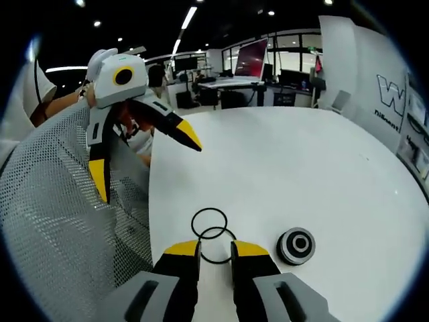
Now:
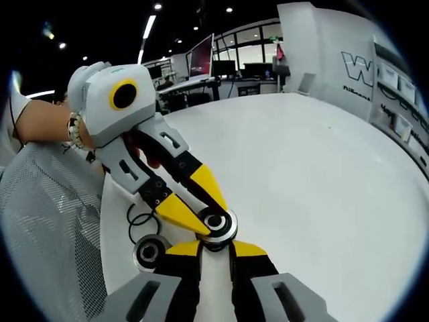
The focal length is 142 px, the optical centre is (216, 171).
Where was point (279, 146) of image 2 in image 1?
[332, 172]
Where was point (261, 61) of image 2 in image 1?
[297, 69]
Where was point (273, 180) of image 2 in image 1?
[331, 206]
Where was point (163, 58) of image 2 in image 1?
[199, 50]
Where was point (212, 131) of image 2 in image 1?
[270, 142]
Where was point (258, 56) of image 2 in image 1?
[295, 64]
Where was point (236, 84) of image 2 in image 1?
[273, 89]
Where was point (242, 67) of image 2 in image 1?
[279, 72]
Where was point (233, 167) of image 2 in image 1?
[299, 188]
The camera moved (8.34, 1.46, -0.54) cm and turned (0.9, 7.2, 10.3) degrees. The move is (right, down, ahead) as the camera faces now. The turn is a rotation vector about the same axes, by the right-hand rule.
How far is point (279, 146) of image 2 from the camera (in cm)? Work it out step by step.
Match in image 1: (332, 172)
Lens distortion: too large to triangulate
Estimated depth ≈ 25.3 cm
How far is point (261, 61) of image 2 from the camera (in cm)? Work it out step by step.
Match in image 1: (297, 69)
Lens distortion: too large to triangulate
Estimated depth ≈ 248.8 cm
